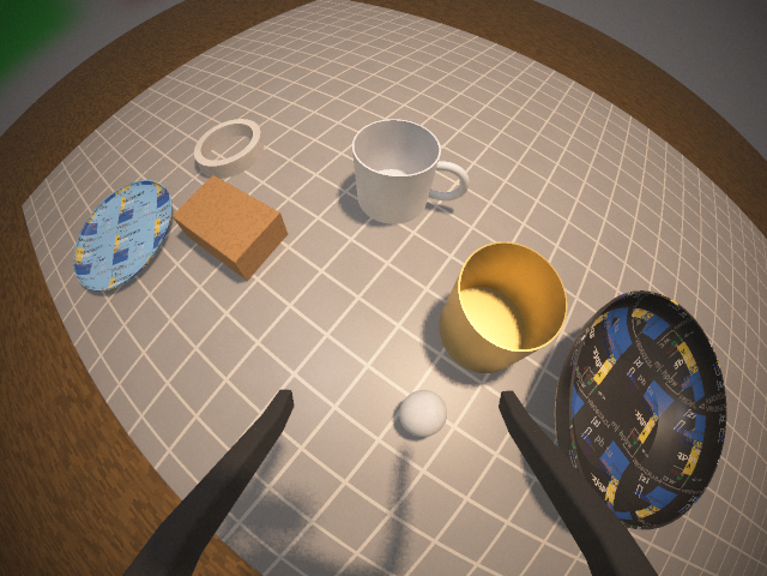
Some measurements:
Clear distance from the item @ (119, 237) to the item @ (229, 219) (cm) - 2.2 centimetres
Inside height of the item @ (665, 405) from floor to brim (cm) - 6.9 centimetres
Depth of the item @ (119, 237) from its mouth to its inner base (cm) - 1.3 centimetres
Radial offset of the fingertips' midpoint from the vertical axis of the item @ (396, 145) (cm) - 24.6 centimetres
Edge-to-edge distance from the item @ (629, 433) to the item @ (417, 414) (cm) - 9.1 centimetres
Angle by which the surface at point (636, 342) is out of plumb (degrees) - 53°
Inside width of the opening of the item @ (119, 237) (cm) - 16.7 centimetres
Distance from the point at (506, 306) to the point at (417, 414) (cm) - 14.8 centimetres
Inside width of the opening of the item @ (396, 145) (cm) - 8.4 centimetres
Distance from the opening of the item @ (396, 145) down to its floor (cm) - 7.4 centimetres
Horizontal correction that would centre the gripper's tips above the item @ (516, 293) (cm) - 12.9 centimetres
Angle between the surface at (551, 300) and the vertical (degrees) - 1°
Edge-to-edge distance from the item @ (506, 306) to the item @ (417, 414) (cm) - 4.0 centimetres
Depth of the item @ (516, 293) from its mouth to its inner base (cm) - 8.1 centimetres
